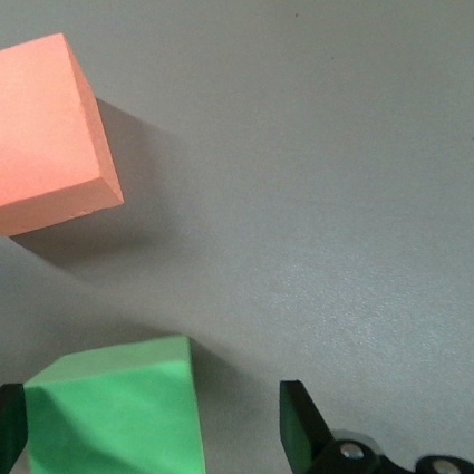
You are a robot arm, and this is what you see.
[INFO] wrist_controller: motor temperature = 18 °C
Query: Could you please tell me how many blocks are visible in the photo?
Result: There are two blocks visible.
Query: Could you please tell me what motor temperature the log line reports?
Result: The log line reports a motor temperature of 18 °C.
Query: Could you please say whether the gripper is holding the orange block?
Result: No, the gripper is not holding the orange block.
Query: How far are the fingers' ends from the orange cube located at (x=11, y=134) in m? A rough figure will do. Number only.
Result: 0.11
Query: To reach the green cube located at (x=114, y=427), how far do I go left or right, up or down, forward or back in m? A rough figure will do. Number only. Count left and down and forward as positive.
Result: [+0.01, +0.00, -0.02]
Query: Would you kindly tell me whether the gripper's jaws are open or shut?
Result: The gripper's jaws are open.
